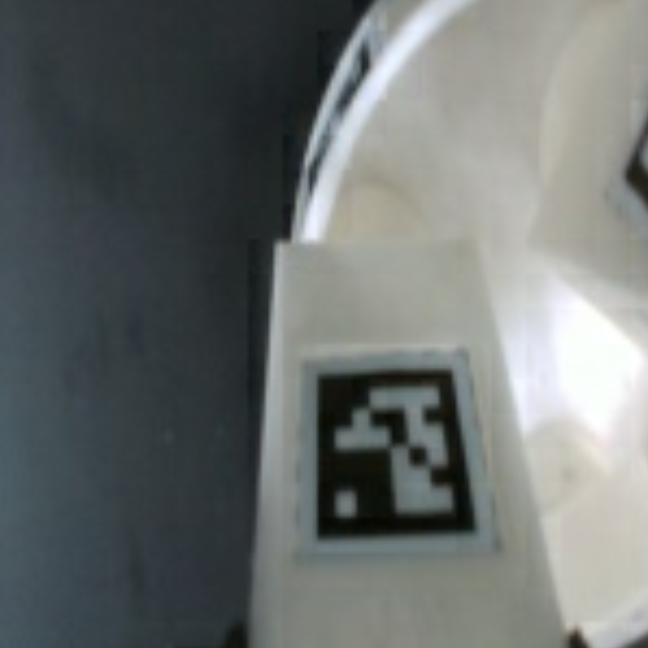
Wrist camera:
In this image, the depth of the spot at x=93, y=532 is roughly 17.8 centimetres.
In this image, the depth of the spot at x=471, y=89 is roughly 15.1 centimetres.
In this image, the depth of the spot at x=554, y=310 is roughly 16.1 centimetres.
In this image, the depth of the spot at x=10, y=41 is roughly 15.0 centimetres.
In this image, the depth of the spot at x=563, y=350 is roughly 16.3 centimetres.
